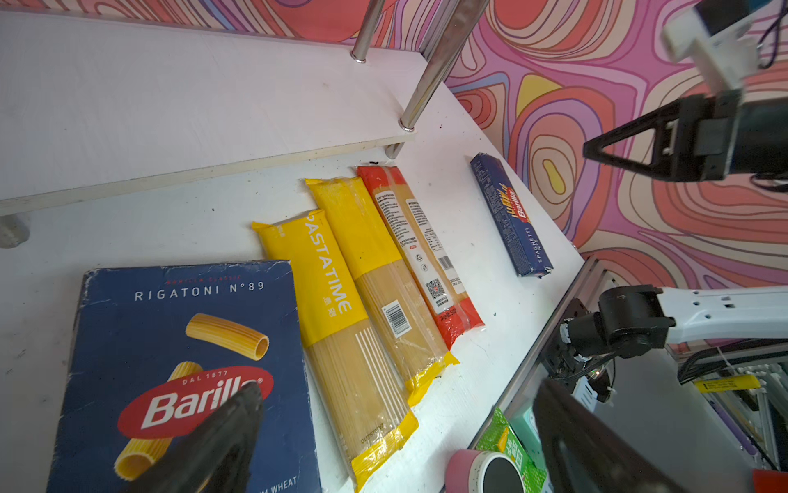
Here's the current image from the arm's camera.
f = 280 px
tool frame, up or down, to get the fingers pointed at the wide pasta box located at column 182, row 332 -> down
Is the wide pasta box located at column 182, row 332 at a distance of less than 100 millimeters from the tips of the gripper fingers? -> no
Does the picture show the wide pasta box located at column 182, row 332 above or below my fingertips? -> above
